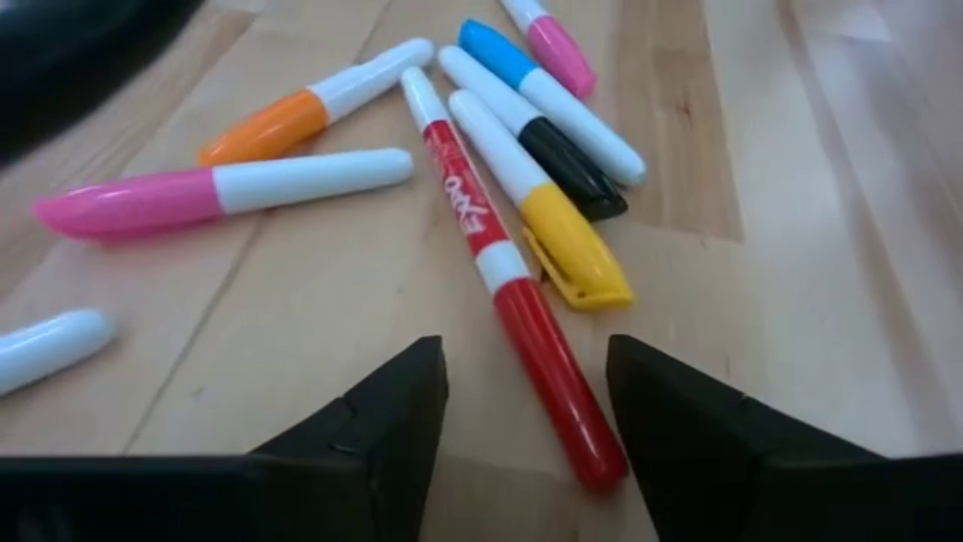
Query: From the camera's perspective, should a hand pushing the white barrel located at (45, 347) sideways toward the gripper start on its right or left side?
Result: Left
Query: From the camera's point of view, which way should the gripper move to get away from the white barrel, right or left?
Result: Right
